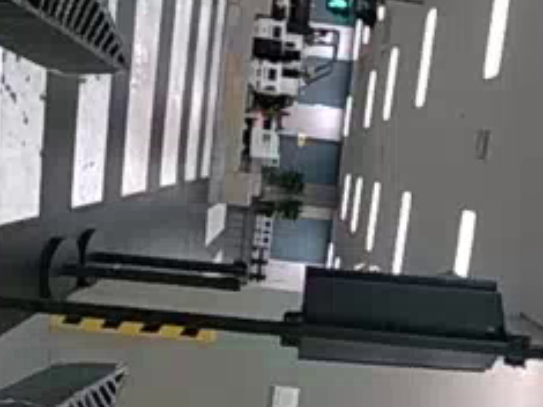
depth check: the point at <232, 40> vs the point at <539, 243>, which is farther the point at <232, 40>
depth check: the point at <250, 234> vs the point at <209, 68>, which is farther the point at <250, 234>
depth check: the point at <158, 102> vs the point at <414, 255>, which is farther the point at <414, 255>
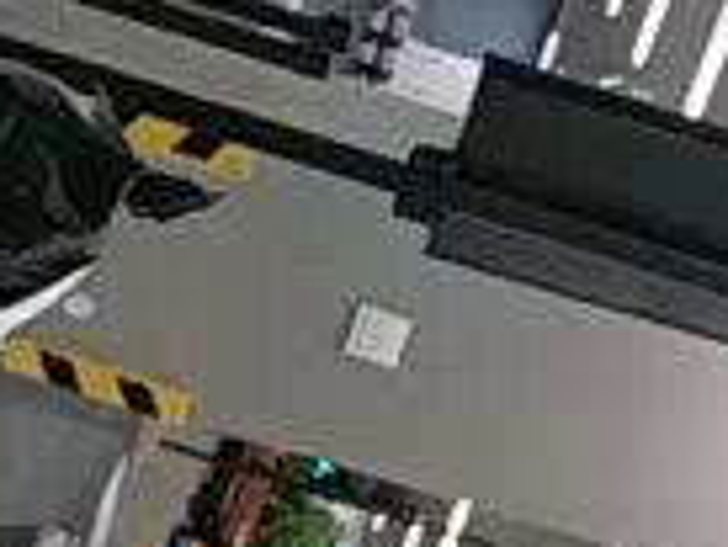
depth check: the point at <130, 363> vs the point at <502, 66>, which is farther the point at <130, 363>
depth check: the point at <257, 501> vs the point at <454, 294>, which is farther the point at <257, 501>
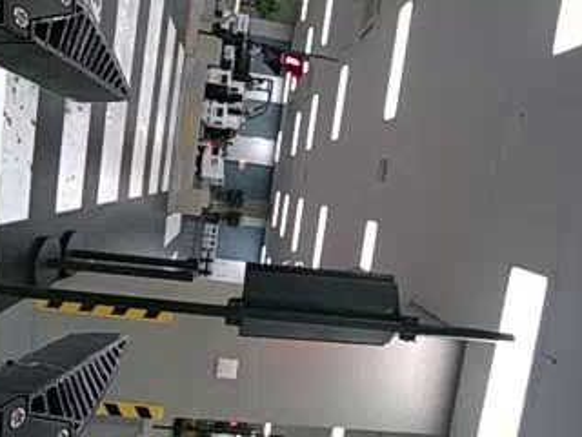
depth check: the point at <388, 182> vs the point at <301, 370>, which is farther the point at <388, 182>
depth check: the point at <177, 246> vs the point at <346, 177>, which is farther the point at <177, 246>
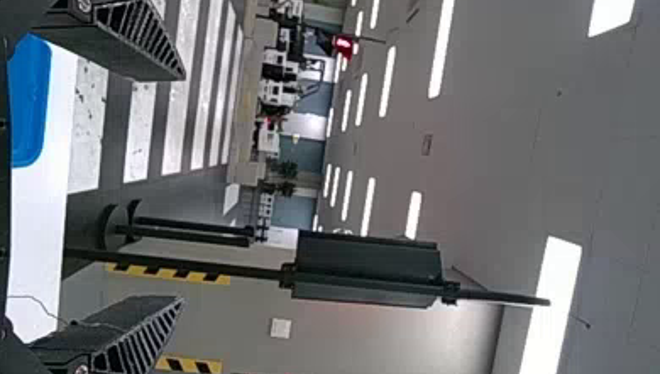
depth check: the point at <537, 193> vs the point at <574, 361>, which is farther the point at <537, 193>
depth check: the point at <483, 215> vs the point at <464, 73>, which is farther the point at <464, 73>
